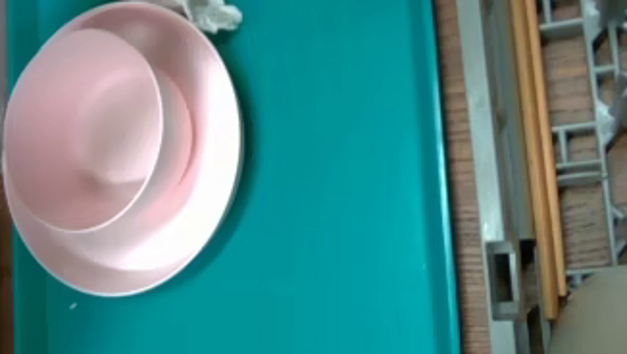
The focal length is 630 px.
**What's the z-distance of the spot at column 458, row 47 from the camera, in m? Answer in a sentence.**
In camera coordinates, the spot at column 458, row 47 has a depth of 0.340 m.

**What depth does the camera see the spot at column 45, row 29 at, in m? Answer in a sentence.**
The z-distance from the camera to the spot at column 45, row 29 is 0.463 m.

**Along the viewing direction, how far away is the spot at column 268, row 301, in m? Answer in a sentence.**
From where the picture was taken, the spot at column 268, row 301 is about 0.372 m away.

